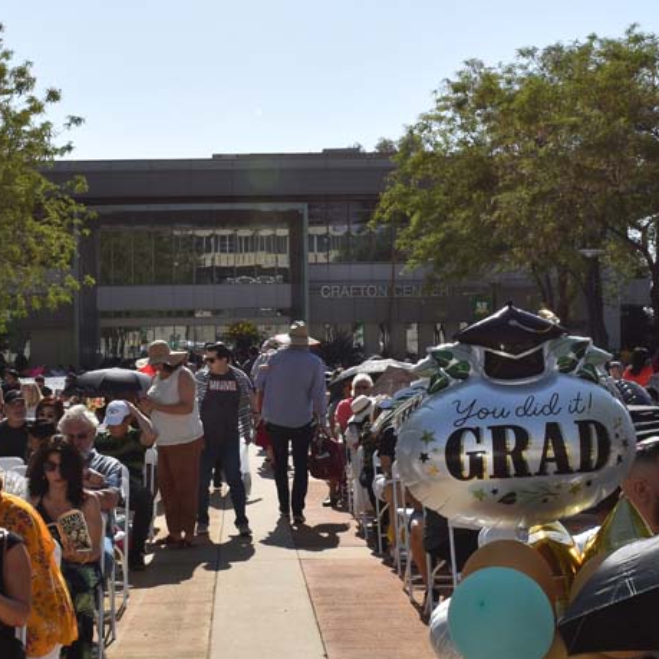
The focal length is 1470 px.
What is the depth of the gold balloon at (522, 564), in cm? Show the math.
Endpoints: (464, 564), (561, 594)
Physical span ≈ 30.2 cm
Span in pixels = √((561 - 464)² + (594 - 564)²) = 102 px
Distance = focal length × physical span / span in pixels = 1470 × 30.2 / 102 = 435.2 cm
